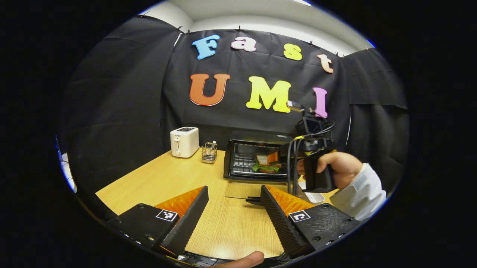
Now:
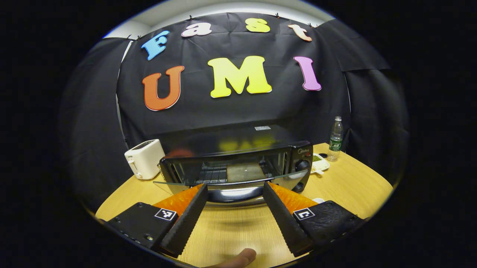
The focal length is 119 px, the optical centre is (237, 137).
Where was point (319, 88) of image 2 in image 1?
[325, 115]
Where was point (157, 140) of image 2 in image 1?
[197, 129]
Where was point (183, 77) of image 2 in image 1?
[228, 84]
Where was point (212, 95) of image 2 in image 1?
[247, 105]
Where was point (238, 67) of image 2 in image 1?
[270, 88]
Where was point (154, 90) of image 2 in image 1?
[200, 87]
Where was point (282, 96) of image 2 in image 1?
[296, 117]
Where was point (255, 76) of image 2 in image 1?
[281, 98]
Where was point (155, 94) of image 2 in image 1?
[200, 91]
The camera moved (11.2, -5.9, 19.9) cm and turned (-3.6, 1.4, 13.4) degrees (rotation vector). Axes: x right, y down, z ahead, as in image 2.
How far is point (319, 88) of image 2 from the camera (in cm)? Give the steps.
Match in image 1: (325, 115)
Lens distortion: too large to triangulate
Depth ≈ 55.3 cm
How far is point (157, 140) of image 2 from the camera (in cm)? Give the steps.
Match in image 1: (197, 129)
Lens distortion: too large to triangulate
Depth ≈ 48.2 cm
